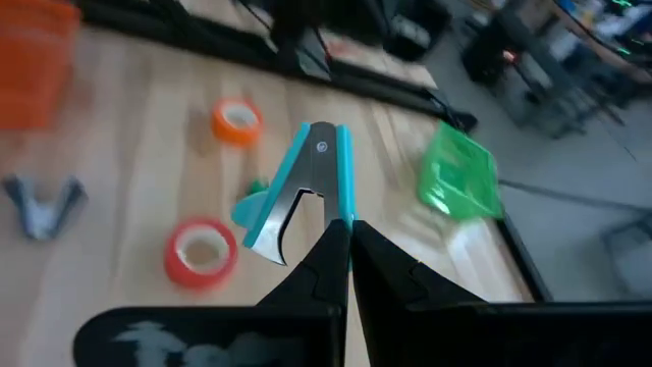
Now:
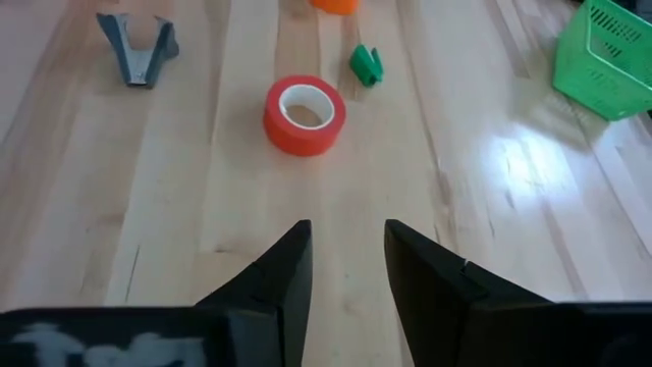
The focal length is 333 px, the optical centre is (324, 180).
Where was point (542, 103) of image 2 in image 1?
[408, 211]
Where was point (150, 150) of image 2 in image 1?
[49, 304]
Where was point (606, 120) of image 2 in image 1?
[458, 223]
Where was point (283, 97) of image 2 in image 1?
[183, 241]
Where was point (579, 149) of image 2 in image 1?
[435, 247]
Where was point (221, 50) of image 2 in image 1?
[128, 192]
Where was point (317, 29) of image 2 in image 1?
[219, 162]
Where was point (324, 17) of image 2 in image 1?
[226, 150]
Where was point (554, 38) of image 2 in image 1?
[420, 152]
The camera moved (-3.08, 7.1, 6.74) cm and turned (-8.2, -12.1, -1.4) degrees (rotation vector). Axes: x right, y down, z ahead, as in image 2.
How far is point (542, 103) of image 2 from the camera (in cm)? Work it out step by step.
Match in image 1: (408, 211)
Lens distortion: small
Corrected for the turn = (408, 211) rotated by (8.2, 12.1, 1.4) degrees = (488, 167)
Disparity in y = 167 − 103 = 64 px
Pixels from centre = 167 − 180 = -13 px
Depth = (focal length × move down − pixels from centre × move ahead) / disparity = (333 × 7.1 − (-13) × 6.74) / 64 = (2364.3 − (-87.62)) / 64 = 2451.92 / 64 = 38.3 cm
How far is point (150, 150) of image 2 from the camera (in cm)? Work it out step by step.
Match in image 1: (49, 304)
Lens distortion: small
Corrected for the turn = (49, 304) rotated by (8.2, 12.1, 1.4) degrees = (156, 235)
Disparity in y = 235 − 150 = 85 px
Pixels from centre = 235 − 180 = 55 px
Depth = (focal length × move down − pixels from centre × move ahead) / disparity = (333 × 7.1 − 55 × 6.74) / 85 = (2364.3 − 370.7) / 85 = 1993.6 / 85 = 23.5 cm
